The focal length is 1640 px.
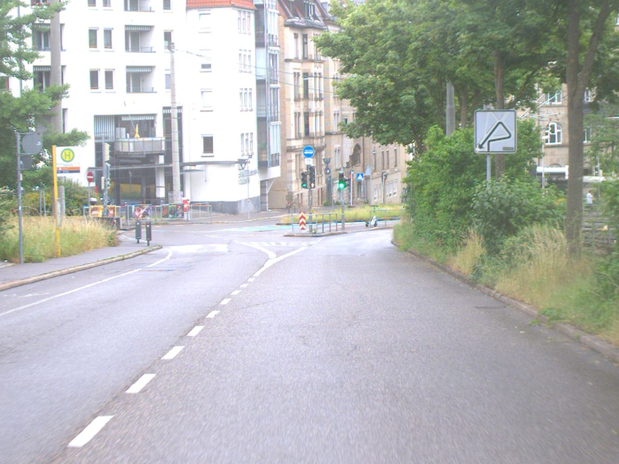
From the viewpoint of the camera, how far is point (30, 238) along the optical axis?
44863mm

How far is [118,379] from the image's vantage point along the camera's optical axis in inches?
569

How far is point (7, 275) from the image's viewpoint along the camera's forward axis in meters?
37.0

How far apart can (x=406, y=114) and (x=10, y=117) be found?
15.8 meters

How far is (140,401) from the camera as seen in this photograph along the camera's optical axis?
1276cm

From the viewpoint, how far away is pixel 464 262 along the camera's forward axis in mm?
36830

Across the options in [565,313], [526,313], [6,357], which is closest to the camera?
[6,357]

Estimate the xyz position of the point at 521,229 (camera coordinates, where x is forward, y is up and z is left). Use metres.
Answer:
(29.56, 0.04, -3.83)

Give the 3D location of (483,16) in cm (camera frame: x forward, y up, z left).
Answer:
(3209, 419, -340)

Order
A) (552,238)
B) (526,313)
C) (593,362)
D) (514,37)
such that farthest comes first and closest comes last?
1. (514,37)
2. (552,238)
3. (526,313)
4. (593,362)

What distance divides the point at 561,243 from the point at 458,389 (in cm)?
1126

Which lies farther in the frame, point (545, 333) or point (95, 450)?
point (545, 333)

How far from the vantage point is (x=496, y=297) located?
26618mm

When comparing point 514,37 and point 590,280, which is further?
point 514,37

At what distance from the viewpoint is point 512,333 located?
18.9 m

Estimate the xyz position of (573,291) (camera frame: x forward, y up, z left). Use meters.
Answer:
(21.85, -0.79, -3.53)

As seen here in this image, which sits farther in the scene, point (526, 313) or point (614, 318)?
point (526, 313)

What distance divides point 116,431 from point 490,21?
21.5m

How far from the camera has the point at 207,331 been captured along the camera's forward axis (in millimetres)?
20056

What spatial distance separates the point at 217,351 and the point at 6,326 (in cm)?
586

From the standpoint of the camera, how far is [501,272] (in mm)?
28154

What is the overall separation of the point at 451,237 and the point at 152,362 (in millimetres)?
28979

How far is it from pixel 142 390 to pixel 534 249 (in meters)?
14.7
